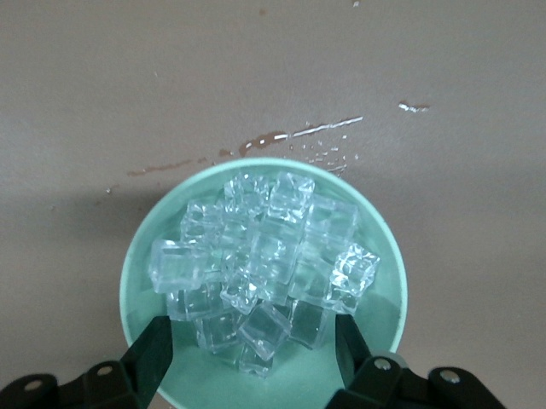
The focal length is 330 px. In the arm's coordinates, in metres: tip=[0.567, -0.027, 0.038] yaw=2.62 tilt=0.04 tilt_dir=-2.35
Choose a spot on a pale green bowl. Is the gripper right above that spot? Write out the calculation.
Pale green bowl: at (137, 256)
Going straight down, the gripper lands at: (254, 313)
Gap right in the image ≈ -0.053 m
Gap up in the image ≈ 0.038 m
Image right, in the arm's axes = (cos(yaw), sin(yaw)) = (cos(2.62), sin(2.62)) = (-0.867, 0.498)
Image up, in the arm's axes = (-sin(yaw), cos(yaw)) = (-0.498, -0.867)
Move = gap right × image right + gap up × image up = -0.053 × (-0.867, 0.498) + 0.038 × (-0.498, -0.867) = (0.027, -0.059) m
Goal = tip + move = (0.567, -0.027) + (0.027, -0.059) = (0.594, -0.086) m
Length of the move = √(0.027² + (-0.059)²) = 0.065 m
Lined up (within 0.02 m)? 0.065 ≥ 0.02, so no
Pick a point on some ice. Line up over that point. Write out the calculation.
Ice: at (260, 273)
Going straight down, the gripper lands at: (254, 313)
Gap right in the image ≈ 0.005 m
Gap up in the image ≈ 0.022 m
Image right, in the arm's axes = (cos(yaw), sin(yaw)) = (cos(2.62), sin(2.62)) = (-0.867, 0.498)
Image up, in the arm's axes = (-sin(yaw), cos(yaw)) = (-0.498, -0.867)
Move = gap right × image right + gap up × image up = 0.005 × (-0.867, 0.498) + 0.022 × (-0.498, -0.867) = (-0.015, -0.017) m
Goal = tip + move = (0.567, -0.027) + (-0.015, -0.017) = (0.552, -0.044) m
Length of the move = √((-0.015)² + (-0.017)²) = 0.023 m
Already lined up (within 0.02 m)? 0.023 ≥ 0.02, so no
